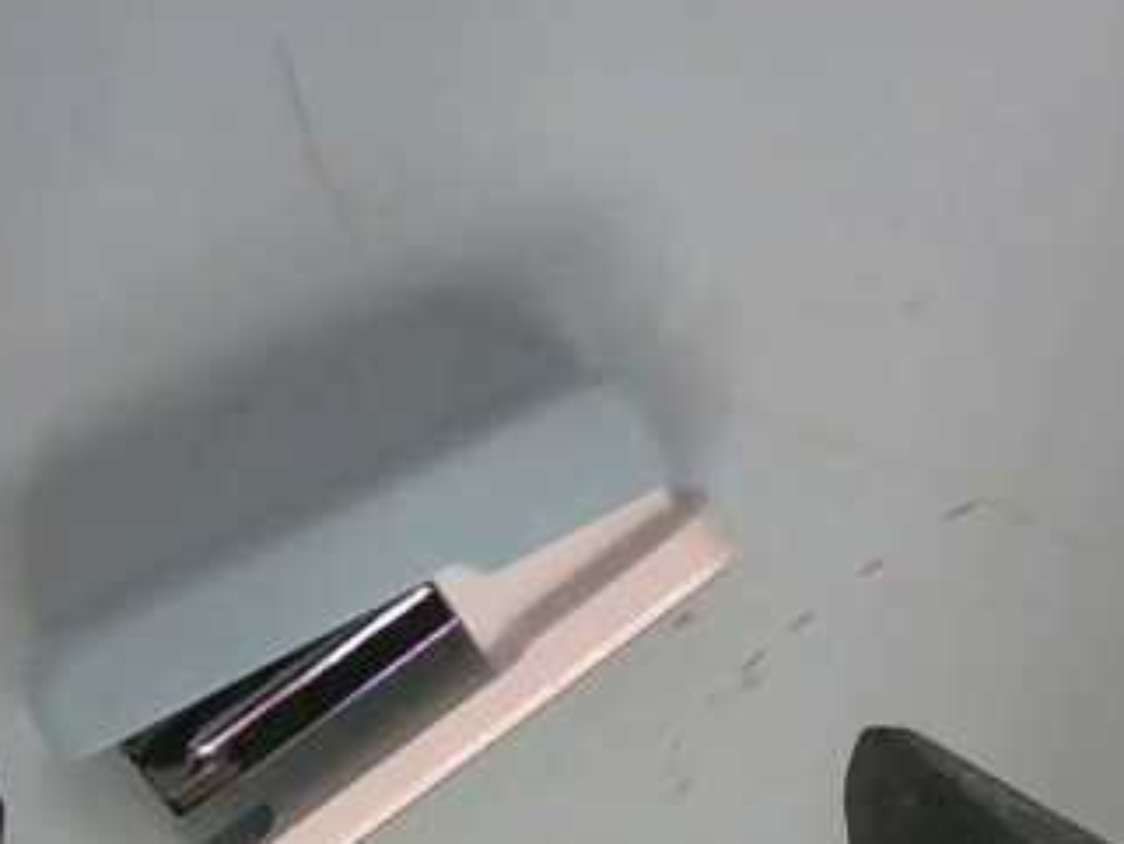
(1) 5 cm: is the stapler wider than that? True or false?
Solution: True
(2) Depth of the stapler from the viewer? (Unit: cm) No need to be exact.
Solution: About 22 cm
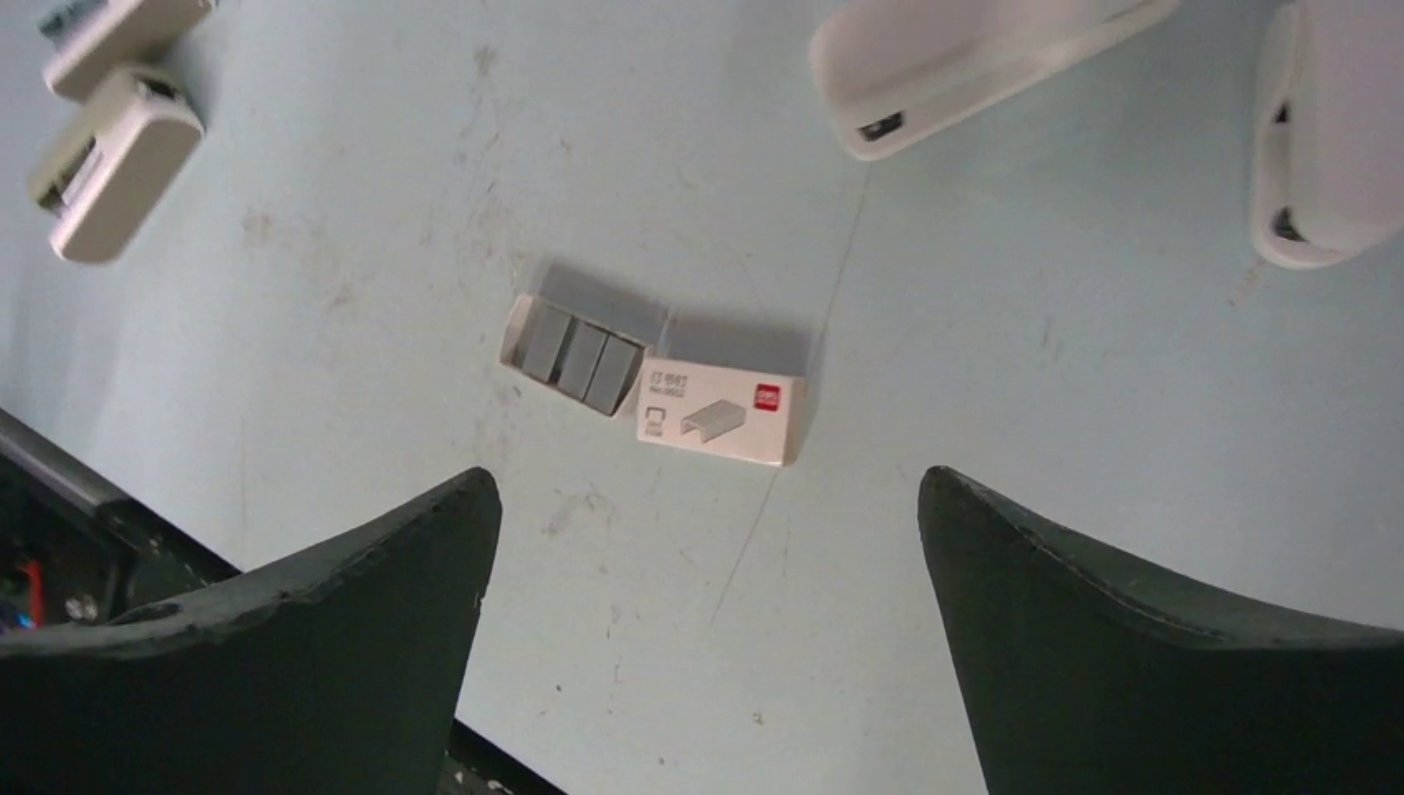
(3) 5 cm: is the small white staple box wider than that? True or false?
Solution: False
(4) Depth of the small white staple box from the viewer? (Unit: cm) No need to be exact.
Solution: About 24 cm
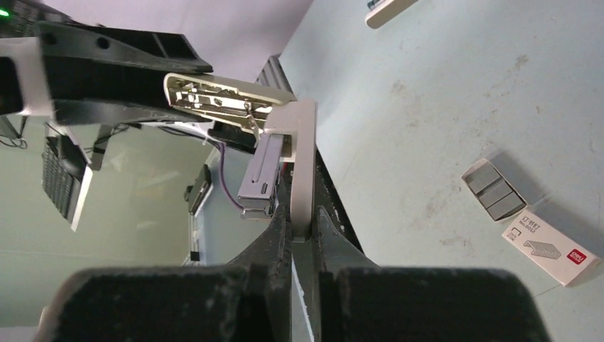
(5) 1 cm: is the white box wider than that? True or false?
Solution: True
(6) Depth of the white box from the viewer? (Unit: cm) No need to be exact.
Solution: About 23 cm
